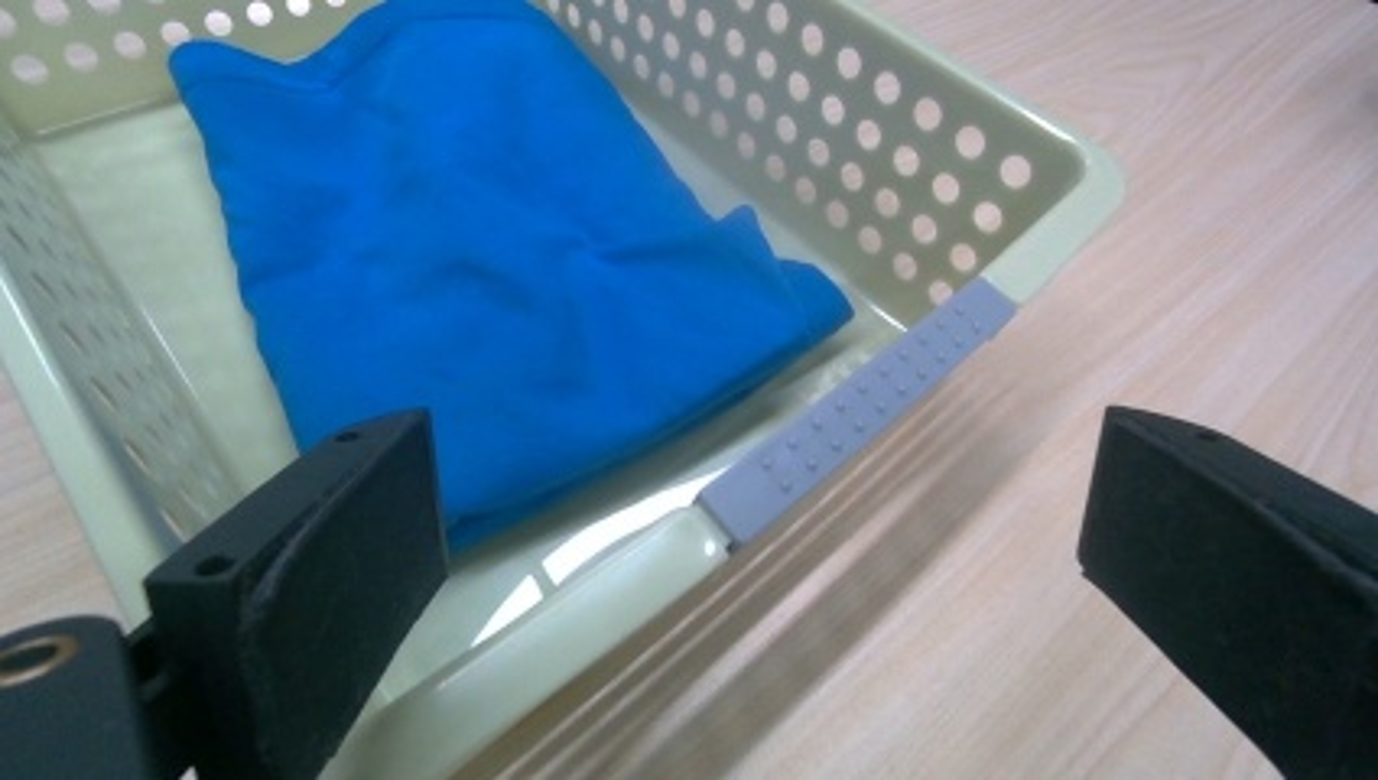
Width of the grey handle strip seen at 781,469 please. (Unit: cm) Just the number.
1.0
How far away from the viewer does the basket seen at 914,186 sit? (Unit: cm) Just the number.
21.3
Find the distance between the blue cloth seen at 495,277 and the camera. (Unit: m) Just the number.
0.201
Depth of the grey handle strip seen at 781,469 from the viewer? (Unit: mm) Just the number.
110
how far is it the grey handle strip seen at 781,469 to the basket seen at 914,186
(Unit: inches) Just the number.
5.4
